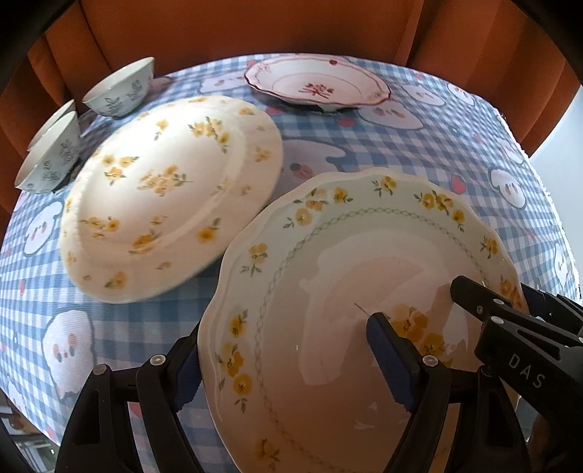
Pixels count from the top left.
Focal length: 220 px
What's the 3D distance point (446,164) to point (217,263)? 26.3cm.
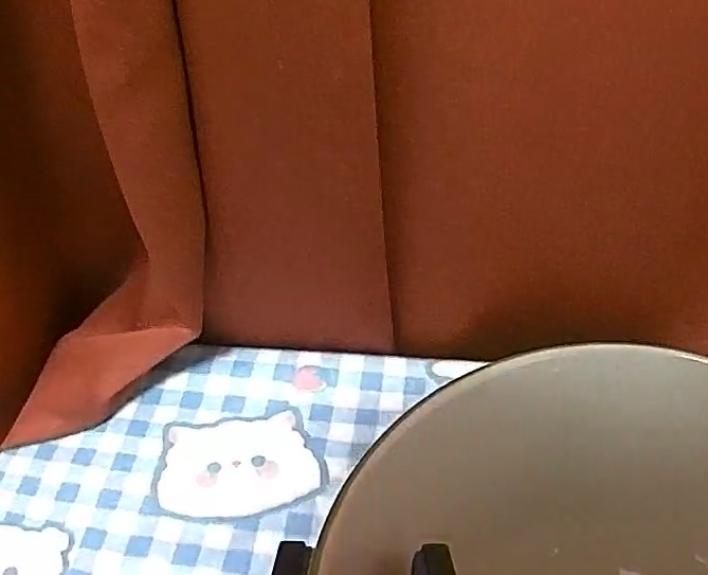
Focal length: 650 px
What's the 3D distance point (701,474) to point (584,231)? 26.9cm.
